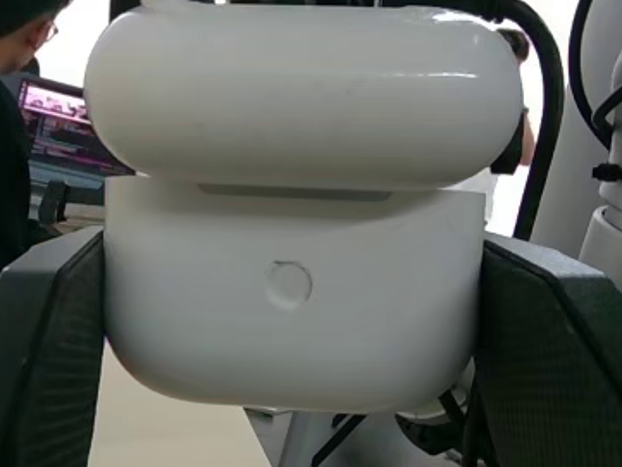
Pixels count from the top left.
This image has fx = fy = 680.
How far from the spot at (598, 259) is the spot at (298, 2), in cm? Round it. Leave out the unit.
30
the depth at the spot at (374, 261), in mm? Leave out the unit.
88
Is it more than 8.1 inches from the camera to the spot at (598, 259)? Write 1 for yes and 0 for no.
1
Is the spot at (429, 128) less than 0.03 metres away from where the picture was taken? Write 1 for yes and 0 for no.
0
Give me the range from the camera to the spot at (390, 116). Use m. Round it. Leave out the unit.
0.08
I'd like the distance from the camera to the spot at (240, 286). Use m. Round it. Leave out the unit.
0.09
